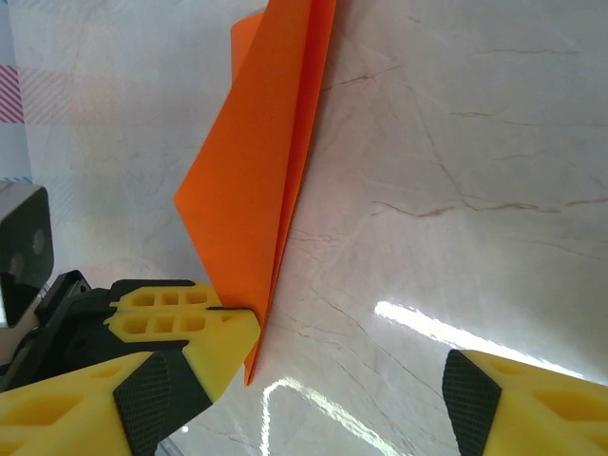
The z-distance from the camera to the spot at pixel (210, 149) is fourteen centimetres.
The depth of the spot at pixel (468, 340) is twelve centimetres.
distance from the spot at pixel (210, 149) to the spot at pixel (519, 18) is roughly eleven centimetres
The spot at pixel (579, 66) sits nine centimetres from the camera.
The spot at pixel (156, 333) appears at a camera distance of sixteen centimetres.
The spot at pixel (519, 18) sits ten centimetres from the camera.
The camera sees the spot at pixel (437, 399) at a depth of thirteen centimetres.
